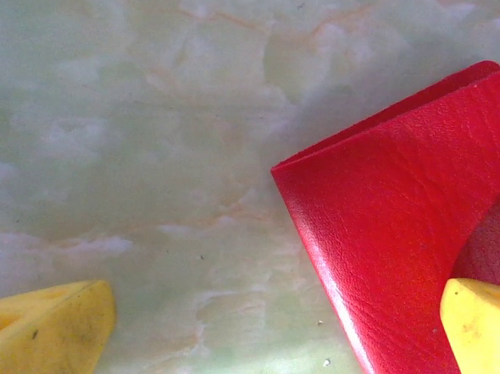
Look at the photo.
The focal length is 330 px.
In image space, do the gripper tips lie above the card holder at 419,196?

no

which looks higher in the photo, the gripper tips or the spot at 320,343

the gripper tips

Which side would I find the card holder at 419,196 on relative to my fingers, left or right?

right

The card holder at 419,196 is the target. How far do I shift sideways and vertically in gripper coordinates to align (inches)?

1.5 to the right, 0.9 up

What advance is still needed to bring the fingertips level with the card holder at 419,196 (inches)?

0.3

